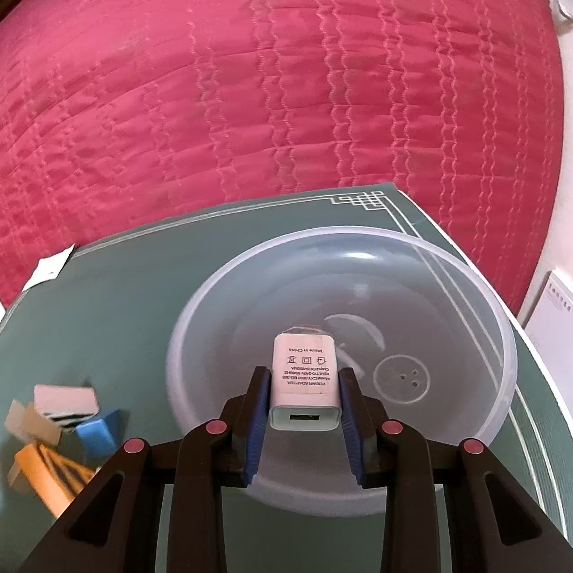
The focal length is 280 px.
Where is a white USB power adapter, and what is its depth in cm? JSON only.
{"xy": [305, 379], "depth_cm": 10.9}
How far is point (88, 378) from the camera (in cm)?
19.1
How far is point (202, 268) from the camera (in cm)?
29.3
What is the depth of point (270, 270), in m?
0.236
